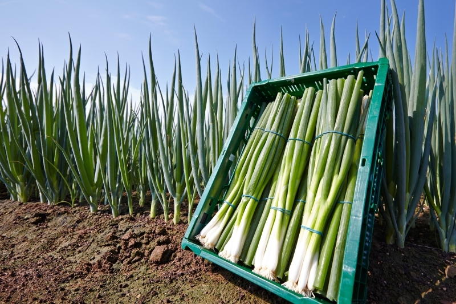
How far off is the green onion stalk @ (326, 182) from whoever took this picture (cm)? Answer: Roughly 67.3 centimetres.
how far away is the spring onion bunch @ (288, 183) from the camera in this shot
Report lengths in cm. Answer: I'd estimate 73.0 centimetres.
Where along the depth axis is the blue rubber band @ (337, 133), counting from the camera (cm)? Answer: Close to 71.0 centimetres.
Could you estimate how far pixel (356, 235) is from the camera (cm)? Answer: It's 57.2 centimetres away.
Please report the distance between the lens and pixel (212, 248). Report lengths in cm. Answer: It's about 72.9 centimetres away.
